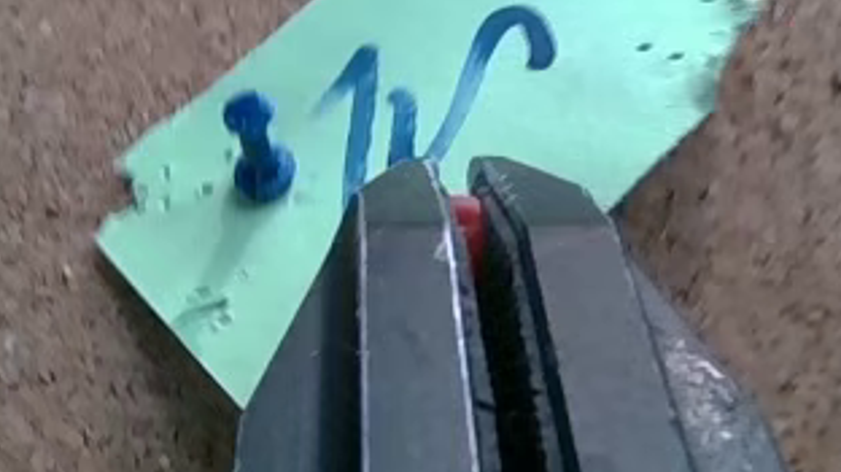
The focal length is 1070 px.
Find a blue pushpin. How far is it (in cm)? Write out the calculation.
Location: (265, 171)
Edge pixels: (251, 93), (269, 200)
Size in the image = sqrt((269 - 251)^2 + (200 - 93)^2) = 109 px
Real size ≈ 1.3 cm
Distance = focal length * real size / size in the image = 1070 * 1.3 / 109 = 12.8 cm
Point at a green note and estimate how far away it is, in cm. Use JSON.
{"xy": [535, 22], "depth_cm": 13.0}
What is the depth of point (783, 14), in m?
0.13
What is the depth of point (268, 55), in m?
0.14
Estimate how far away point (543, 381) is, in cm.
6.6
